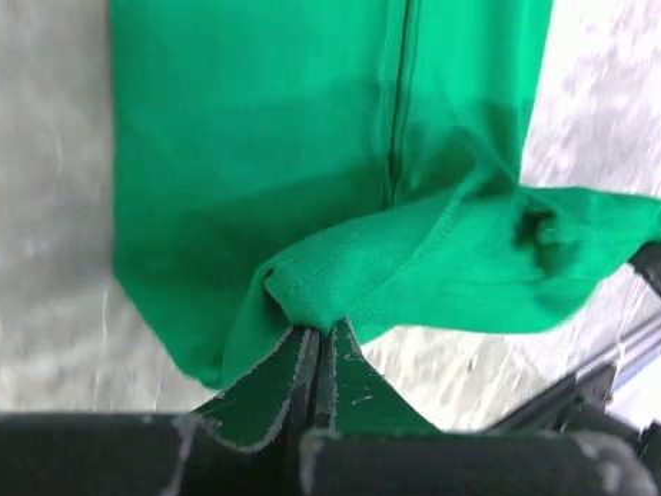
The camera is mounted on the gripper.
How far would I have to move to get from pixel (110,339) to pixel (99,272) in a straight line? Use inches. No need to be exact. 1 in or so.
How far would I have to move to get from pixel (332,409) to pixel (348,269) in a straight line? Use inches. No need to be exact. 3 in or so.
How far would I have to move to get from pixel (620,362) to pixel (469,50) in a straight line? Use inches. No need to be exact. 19 in or so.
Pixel (348,269) and pixel (469,50): which of them is farther from the lens? Pixel (469,50) is the farther one.
what depth is pixel (332,409) at
Use inches. No need to be exact. The depth is 3 in.
